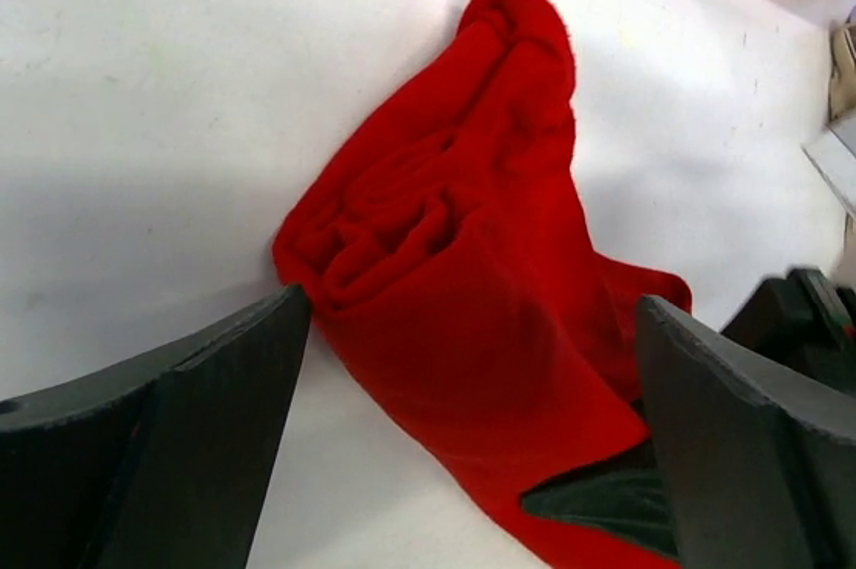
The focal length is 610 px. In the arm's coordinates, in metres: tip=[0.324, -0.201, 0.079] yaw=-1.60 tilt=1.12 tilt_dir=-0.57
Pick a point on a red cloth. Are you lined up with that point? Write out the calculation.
Red cloth: at (469, 305)
Where the gripper would land, going straight down: (387, 294)
Error right in the image ≈ 0.021 m
Error up in the image ≈ -0.003 m
Image right, in the arm's axes = (cos(yaw), sin(yaw)) = (cos(-1.60), sin(-1.60)) = (-0.029, -1.000)
Image up, in the arm's axes = (-sin(yaw), cos(yaw)) = (1.000, -0.029)
Move = error right · image right + error up · image up = 0.021 · (-0.029, -1.000) + (-0.003) · (1.000, -0.029) = (-0.004, -0.021) m
New position = tip + move = (0.324, -0.201) + (-0.004, -0.021) = (0.320, -0.222) m
Distance to move = √((-0.004)² + (-0.021)²) = 0.021 m
Lined up (within 0.02 m)? 0.021 ≥ 0.02, so no
